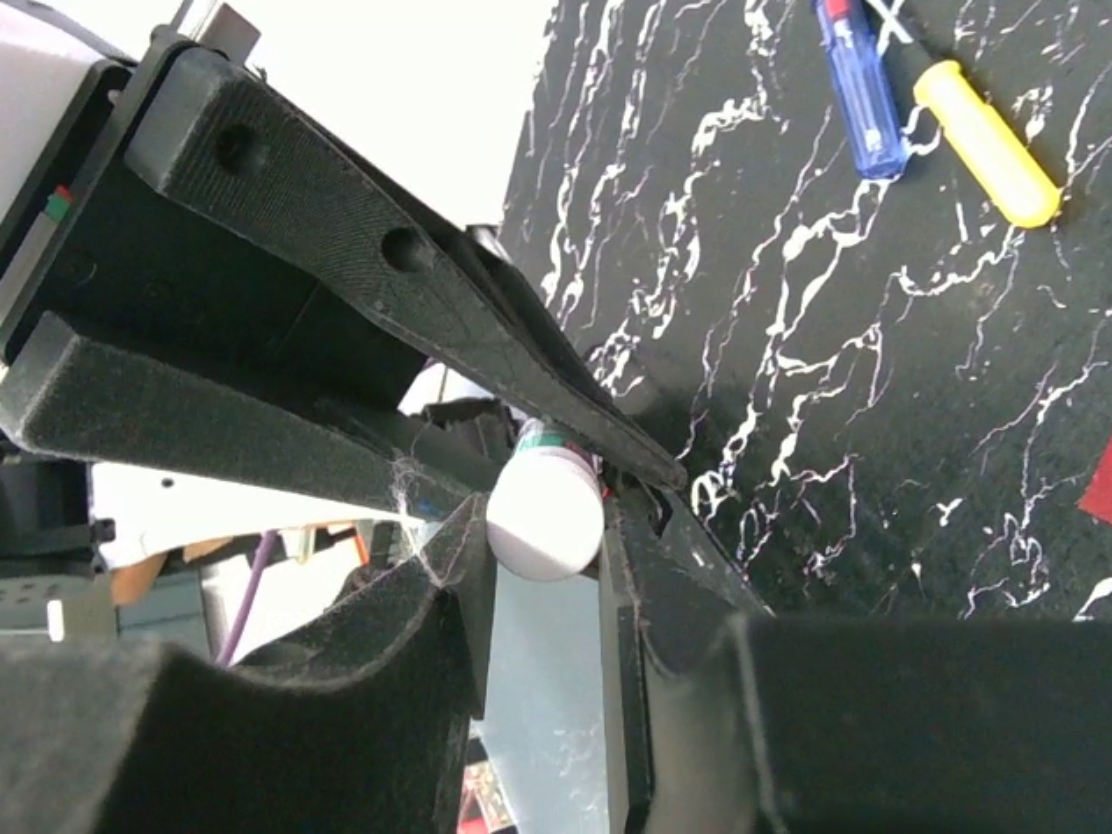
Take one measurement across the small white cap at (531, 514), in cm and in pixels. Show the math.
Real span ≈ 2.0 cm
Opposite edges: (485, 514), (603, 514)
Span in pixels = 603 - 485 = 118 px
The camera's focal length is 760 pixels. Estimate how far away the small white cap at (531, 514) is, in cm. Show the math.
Depth = focal length × real span / span in pixels = 760 × 2.0 / 118 = 12.9 cm
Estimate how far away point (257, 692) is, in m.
0.04
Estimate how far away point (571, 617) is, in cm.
66.7
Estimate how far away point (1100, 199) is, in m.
0.28
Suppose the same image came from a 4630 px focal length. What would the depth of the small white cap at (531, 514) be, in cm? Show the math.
Depth = focal length × real span / span in pixels = 4630 × 2.0 / 118 = 78.5 cm
